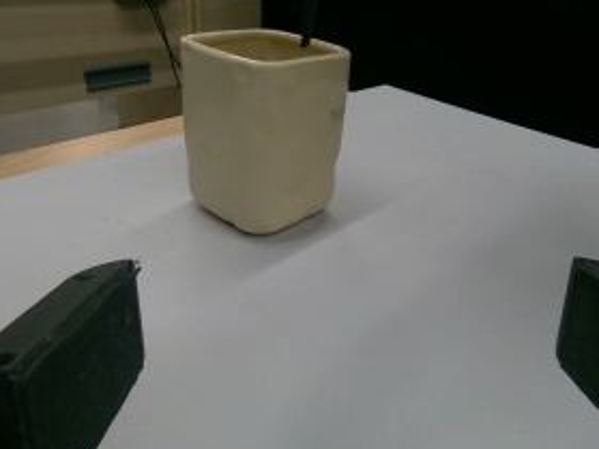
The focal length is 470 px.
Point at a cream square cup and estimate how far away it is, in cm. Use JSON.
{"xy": [267, 123], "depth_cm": 25.1}
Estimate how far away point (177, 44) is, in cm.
147.5
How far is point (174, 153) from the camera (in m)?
0.402
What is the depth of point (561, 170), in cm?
42.6
